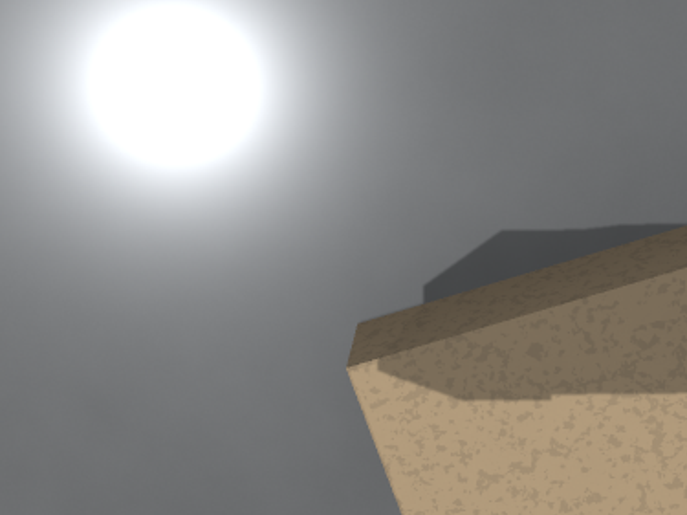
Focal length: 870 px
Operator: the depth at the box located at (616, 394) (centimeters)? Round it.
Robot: 20
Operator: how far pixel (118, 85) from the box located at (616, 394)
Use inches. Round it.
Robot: 6
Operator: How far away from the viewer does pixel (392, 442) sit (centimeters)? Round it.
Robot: 21
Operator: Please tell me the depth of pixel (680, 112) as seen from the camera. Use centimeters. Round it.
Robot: 21
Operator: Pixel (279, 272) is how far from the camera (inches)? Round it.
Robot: 9
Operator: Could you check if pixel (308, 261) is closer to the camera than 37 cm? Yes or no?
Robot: yes
